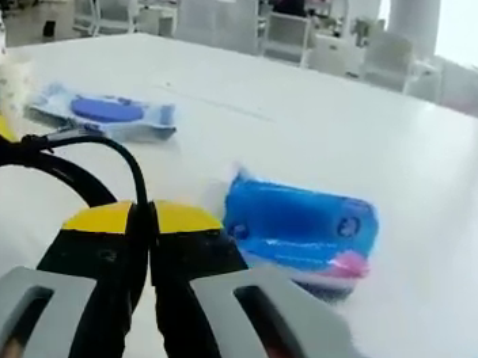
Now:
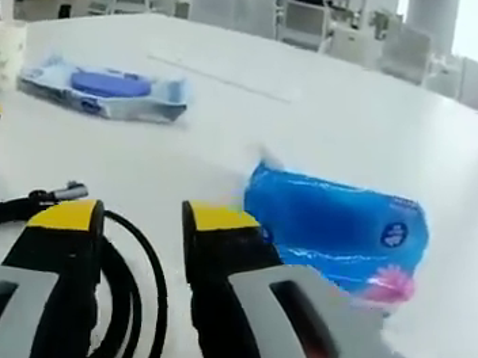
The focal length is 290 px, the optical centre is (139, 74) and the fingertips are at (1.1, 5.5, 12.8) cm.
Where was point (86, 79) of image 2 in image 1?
[85, 105]
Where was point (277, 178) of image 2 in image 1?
[250, 186]
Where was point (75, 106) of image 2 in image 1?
[78, 131]
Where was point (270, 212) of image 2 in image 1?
[246, 212]
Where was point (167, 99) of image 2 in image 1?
[159, 122]
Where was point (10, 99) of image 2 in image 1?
[18, 127]
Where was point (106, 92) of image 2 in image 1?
[104, 118]
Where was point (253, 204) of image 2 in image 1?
[233, 207]
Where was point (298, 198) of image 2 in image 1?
[266, 201]
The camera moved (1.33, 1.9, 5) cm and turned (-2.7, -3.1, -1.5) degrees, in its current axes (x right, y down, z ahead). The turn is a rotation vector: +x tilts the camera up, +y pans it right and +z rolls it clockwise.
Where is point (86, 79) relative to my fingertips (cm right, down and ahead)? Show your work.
Same point in image 1: (85, 105)
Lens distortion: small
Corrected for the turn = (85, 105) rotated by (2.7, 3.1, 1.5) degrees = (101, 90)
Disparity in x = 101 − 86 = 15 px
Pixels from centre = 101 − 139 = -38 px
Depth = (focal length × move right − pixels from centre × move ahead) ÷ disparity = (290 × 1.33 − (-38) × 5) ÷ 15 = (385.7 − (-190)) ÷ 15 = 575.7 ÷ 15 = 38.4 cm
Right of the camera = (x − centre x) × depth ÷ focal length = (86 − 139) × 38.4 ÷ 290 = -7.0 cm
Down from the camera = (y − centre y) × depth ÷ focal length = (79 − 74) × 38.4 ÷ 290 = 0.7 cm
Offset = (right, down, depth) − fingertips = (-7.0, 0.7, 38.4) − (1.1, 5.5, 12.8) = (-8.1, -4.8, 25.6) cm
Between the fingers? no
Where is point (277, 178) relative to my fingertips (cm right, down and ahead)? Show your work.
Same point in image 1: (250, 186)
Lens distortion: too large to triangulate
Estimated depth ≈ 14.3 cm
Right of the camera ≈ 7.8 cm
Down from the camera ≈ 5.9 cm
Offset = (right, down, depth) − fingertips = (7.8, 5.9, 14.3) − (1.1, 5.5, 12.8) = (6.7, 0.4, 1.5) cm
Between the fingers? no
